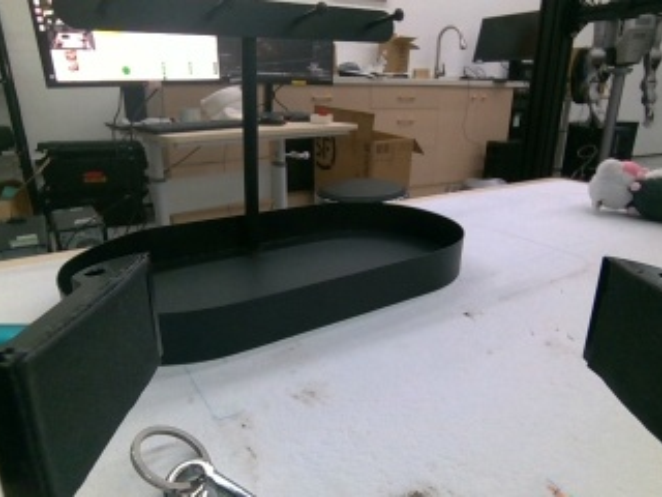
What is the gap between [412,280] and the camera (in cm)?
30.3

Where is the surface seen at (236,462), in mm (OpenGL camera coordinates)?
(-37, -83, -173)

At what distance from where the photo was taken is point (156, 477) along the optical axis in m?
0.16

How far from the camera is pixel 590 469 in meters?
0.17

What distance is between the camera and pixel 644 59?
122.94 inches

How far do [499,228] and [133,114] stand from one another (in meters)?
1.58

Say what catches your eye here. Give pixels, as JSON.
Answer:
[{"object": "keyring", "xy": [178, 464]}]

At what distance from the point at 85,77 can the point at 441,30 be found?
8.668ft

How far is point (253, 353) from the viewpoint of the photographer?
0.24 meters

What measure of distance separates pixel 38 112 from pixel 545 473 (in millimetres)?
3052

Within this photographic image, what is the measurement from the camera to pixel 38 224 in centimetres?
146.1

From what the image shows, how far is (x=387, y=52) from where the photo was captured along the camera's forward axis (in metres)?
3.01

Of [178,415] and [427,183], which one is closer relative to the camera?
[178,415]

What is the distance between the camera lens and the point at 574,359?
9.45 inches

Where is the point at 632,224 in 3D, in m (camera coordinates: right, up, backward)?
(0.326, 0.026, -0.485)

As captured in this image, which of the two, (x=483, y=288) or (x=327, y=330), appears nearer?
(x=327, y=330)

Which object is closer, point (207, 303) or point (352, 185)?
point (207, 303)

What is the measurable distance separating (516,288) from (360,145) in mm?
2122
